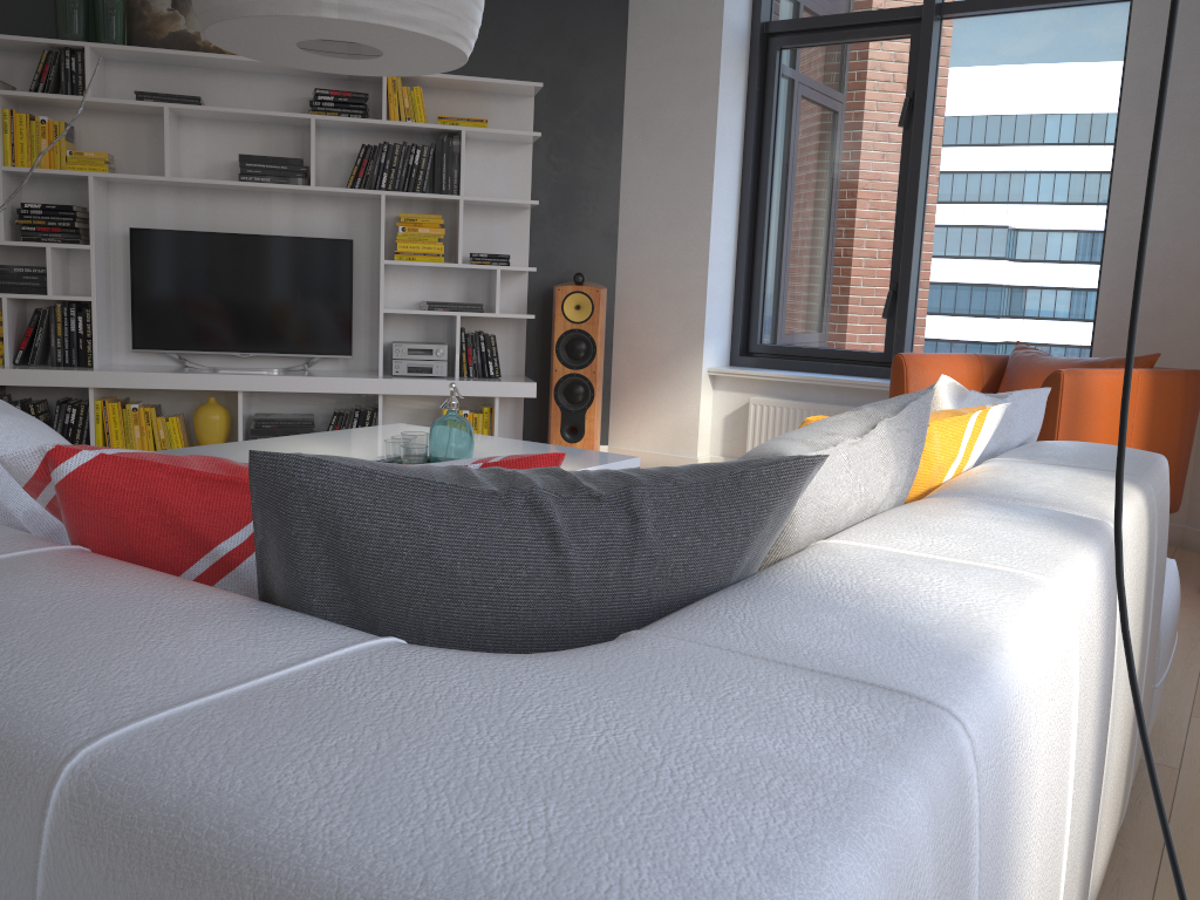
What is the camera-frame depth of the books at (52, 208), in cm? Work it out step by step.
Edge pixels: (19, 207), (87, 210)
Real span across the view: about 33.7 cm
Span in the image = sqrt((87 - 19)^2 + (210 - 207)^2) = 68 px
Focal length: about 1040 px
Distance from the camera = focal length * real span / span in the image = 1040 * 33.7 / 68 = 515.4 cm
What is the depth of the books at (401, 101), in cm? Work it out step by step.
Edge pixels: (397, 77), (402, 121)
Real span across the view: about 23.0 cm
Span in the image = sqrt((402 - 397)^2 + (121 - 77)^2) = 44 px
Distance from the camera = focal length * real span / span in the image = 1040 * 23.0 / 44 = 543.6 cm
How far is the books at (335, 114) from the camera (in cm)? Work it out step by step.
Edge pixels: (310, 111), (368, 115)
Real span across the view: about 29.9 cm
Span in the image = sqrt((368 - 310)^2 + (115 - 111)^2) = 58 px
Distance from the camera = focal length * real span / span in the image = 1040 * 29.9 / 58 = 536.1 cm
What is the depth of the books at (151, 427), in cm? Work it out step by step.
Edge pixels: (149, 405), (154, 449)
Real span across the view: about 22.8 cm
Span in the image = sqrt((154 - 149)^2 + (449 - 405)^2) = 44 px
Distance from the camera = focal length * real span / span in the image = 1040 * 22.8 / 44 = 538.9 cm
